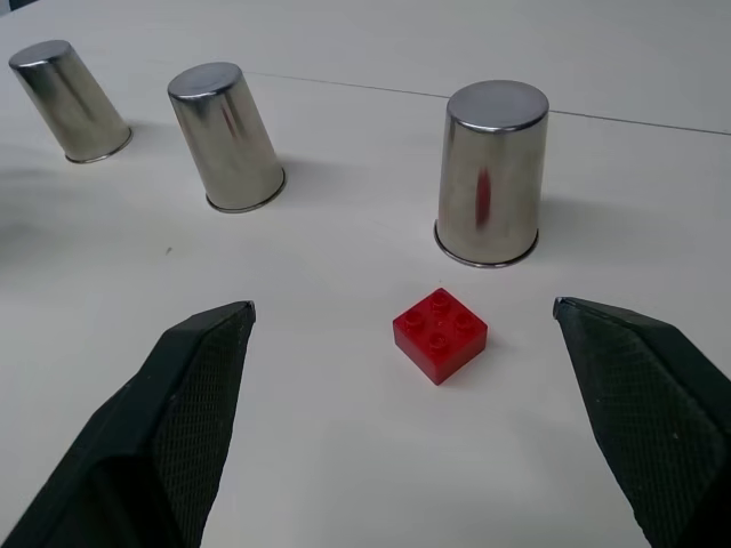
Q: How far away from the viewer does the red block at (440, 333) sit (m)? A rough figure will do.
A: Around 0.19 m.
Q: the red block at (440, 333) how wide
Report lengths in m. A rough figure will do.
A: About 0.03 m across.
